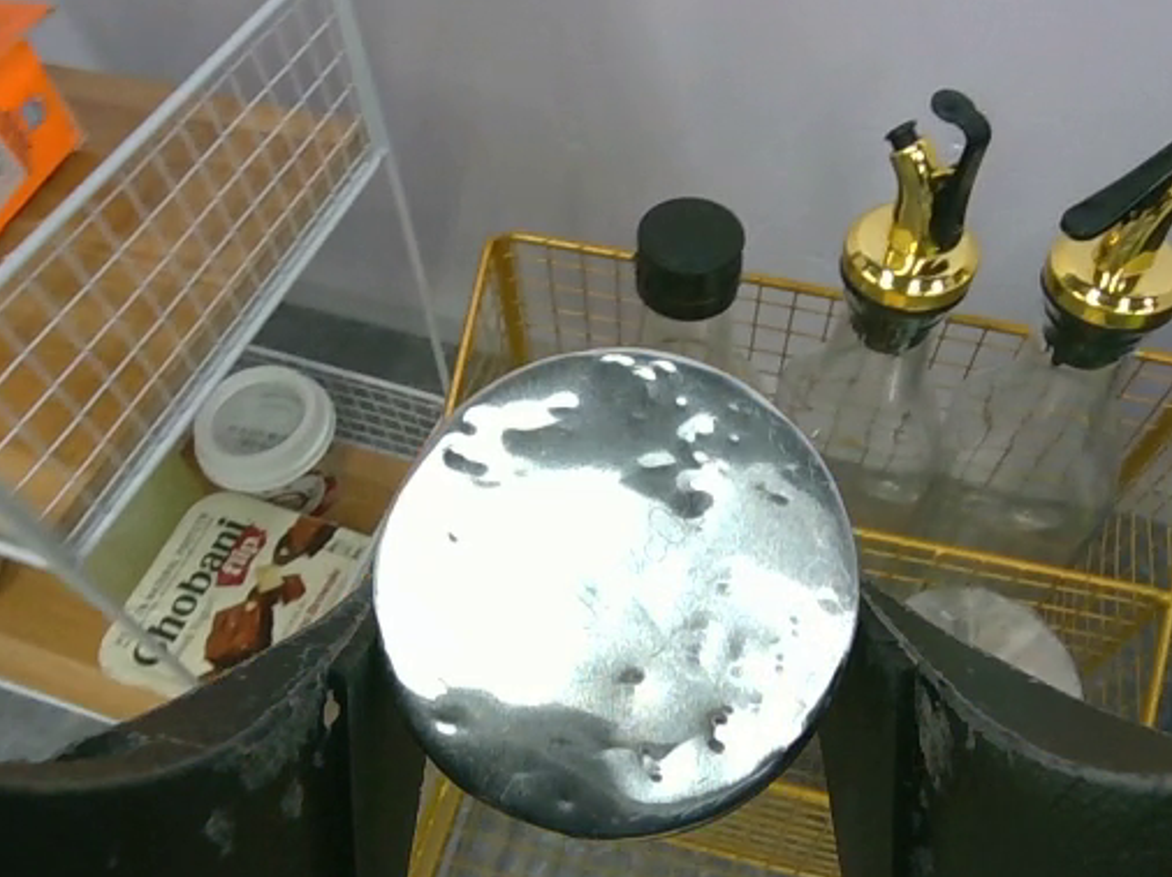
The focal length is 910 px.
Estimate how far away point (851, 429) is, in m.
0.284
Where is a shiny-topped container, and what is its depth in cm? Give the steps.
Location: (617, 572)
Opposite edges: (505, 811), (724, 375)
Apparent size = sqrt((724 - 505)^2 + (811 - 375)^2) = 488 px
Actual size: about 5.8 cm
Distance = focal length * actual size / apparent size = 910 * 5.8 / 488 = 10.8 cm
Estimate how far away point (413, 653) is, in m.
0.108
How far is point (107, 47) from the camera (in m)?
0.536
